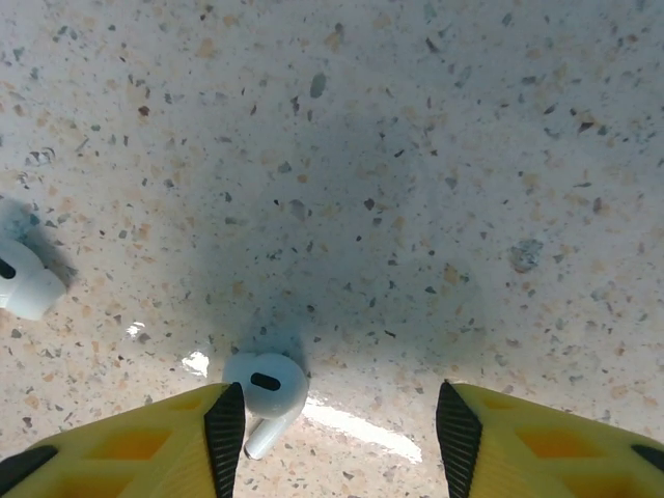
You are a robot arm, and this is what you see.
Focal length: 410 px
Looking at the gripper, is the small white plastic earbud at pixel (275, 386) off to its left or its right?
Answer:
Left
